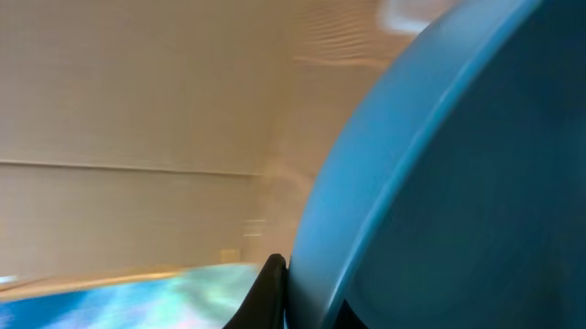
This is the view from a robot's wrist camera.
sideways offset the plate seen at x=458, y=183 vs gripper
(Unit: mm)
68 right
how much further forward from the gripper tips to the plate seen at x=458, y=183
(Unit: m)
0.036
